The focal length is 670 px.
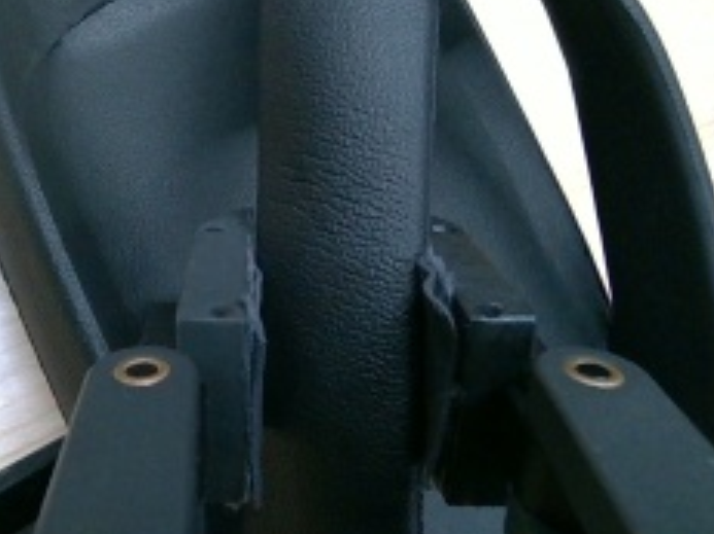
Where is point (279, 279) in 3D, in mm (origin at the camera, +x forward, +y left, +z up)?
(93, 11, -2)

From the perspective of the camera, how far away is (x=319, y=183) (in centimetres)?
9.3

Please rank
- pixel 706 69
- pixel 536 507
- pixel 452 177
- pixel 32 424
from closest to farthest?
pixel 536 507 < pixel 32 424 < pixel 452 177 < pixel 706 69

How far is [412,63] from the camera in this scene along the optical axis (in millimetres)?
98

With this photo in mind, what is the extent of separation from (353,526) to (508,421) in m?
0.03

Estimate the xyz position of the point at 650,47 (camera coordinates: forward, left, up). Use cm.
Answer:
(18.7, -7.6, 5.8)

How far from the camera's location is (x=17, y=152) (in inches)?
4.05

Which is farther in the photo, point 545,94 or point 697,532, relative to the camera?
point 545,94

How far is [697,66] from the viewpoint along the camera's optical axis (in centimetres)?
26.6

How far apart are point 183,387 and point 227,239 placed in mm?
30

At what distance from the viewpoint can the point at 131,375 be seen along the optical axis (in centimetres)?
7.3

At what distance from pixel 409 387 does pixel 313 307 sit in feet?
0.06

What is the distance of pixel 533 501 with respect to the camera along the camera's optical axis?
0.256ft

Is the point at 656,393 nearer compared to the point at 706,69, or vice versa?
the point at 656,393

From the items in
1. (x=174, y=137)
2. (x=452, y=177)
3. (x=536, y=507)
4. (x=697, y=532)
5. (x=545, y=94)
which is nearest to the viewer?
(x=697, y=532)

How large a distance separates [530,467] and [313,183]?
4.5 cm

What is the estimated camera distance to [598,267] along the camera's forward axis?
0.694 ft

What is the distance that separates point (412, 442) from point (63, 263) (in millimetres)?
61

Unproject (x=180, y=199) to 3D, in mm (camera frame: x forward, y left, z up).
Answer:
(146, 40, 15)

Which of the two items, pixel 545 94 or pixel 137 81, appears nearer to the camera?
pixel 137 81

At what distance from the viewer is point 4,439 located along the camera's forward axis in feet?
0.41

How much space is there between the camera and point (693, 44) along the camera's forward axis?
27.0cm

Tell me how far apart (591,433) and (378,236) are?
38 mm
